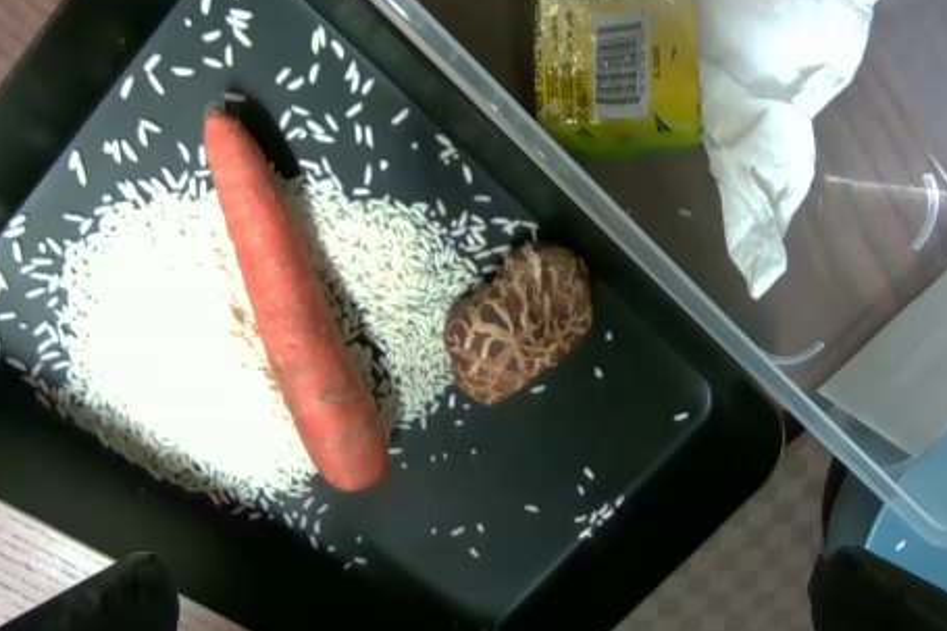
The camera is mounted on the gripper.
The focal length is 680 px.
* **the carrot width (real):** 0.022 metres.
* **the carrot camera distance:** 0.228 metres.
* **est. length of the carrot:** 0.132 metres.
